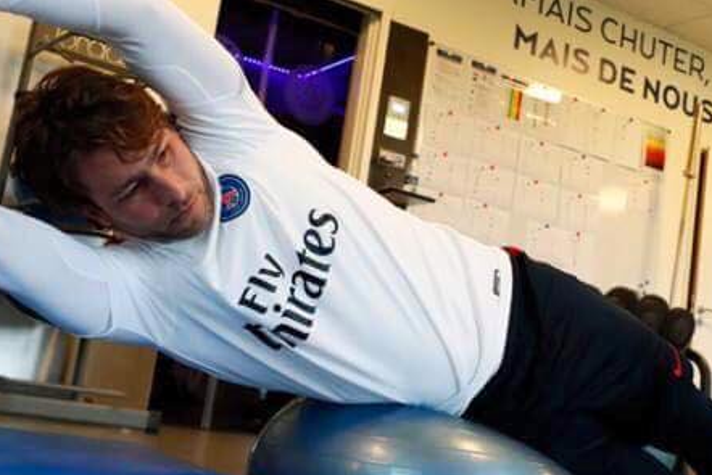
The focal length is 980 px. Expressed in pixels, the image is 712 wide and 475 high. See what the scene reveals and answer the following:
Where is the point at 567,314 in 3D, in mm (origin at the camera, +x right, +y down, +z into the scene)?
(441, 159, 2045)

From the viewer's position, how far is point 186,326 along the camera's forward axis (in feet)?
5.86

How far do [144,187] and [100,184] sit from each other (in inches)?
2.7

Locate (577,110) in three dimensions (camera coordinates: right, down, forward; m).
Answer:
(1.28, -0.74, 5.60)

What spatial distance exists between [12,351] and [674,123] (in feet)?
13.5

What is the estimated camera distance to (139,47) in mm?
1532

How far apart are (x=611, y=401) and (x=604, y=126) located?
3.85 meters

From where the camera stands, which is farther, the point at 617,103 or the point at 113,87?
the point at 617,103

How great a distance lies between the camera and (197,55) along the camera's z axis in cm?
159

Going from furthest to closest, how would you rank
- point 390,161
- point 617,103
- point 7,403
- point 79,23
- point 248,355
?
point 617,103
point 390,161
point 7,403
point 248,355
point 79,23

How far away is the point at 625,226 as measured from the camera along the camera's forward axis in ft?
18.9

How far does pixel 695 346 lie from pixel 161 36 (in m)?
5.12

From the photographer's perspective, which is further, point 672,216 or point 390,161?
point 672,216

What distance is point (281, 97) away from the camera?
5158 mm

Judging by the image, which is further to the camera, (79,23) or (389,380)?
(389,380)

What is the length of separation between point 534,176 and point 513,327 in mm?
3510

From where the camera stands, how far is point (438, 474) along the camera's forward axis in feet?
5.94

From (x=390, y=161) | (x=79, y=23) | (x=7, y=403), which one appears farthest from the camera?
(x=390, y=161)

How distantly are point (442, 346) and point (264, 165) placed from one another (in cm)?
49

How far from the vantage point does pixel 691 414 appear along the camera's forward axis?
2106 millimetres

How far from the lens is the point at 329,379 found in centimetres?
186

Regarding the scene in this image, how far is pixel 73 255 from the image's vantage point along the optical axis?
5.45ft

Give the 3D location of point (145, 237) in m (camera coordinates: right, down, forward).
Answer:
(-0.36, 0.00, 1.70)
